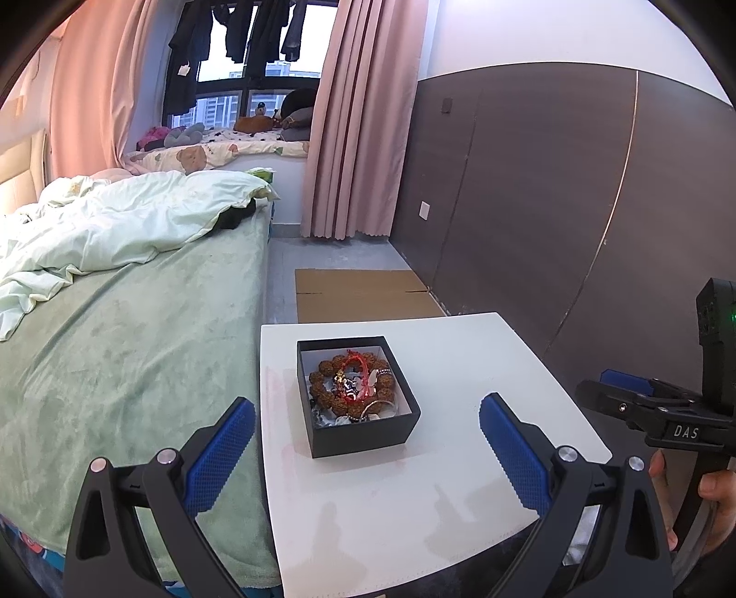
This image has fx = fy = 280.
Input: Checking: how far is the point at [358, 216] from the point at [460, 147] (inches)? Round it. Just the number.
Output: 33
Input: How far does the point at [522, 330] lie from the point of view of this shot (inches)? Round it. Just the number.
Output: 34
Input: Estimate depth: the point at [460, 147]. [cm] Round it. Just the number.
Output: 111
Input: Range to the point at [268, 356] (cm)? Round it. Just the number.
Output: 36
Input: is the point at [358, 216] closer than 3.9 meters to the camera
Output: yes
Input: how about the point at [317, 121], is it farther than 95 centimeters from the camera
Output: yes
